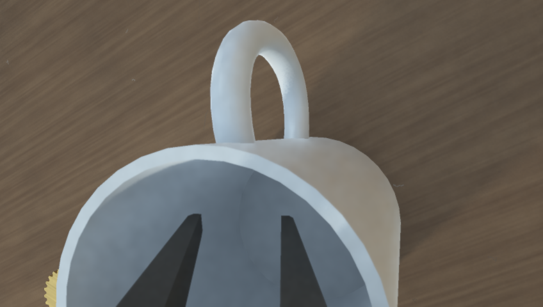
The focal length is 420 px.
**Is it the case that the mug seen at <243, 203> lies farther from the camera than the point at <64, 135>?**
no

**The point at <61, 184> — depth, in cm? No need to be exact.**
24 centimetres

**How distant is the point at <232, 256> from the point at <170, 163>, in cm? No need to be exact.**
11 centimetres

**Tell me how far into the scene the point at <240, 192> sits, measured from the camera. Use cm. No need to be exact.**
20 centimetres

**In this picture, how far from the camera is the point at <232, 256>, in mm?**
189 millimetres

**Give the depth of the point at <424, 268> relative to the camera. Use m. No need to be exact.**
0.18 metres

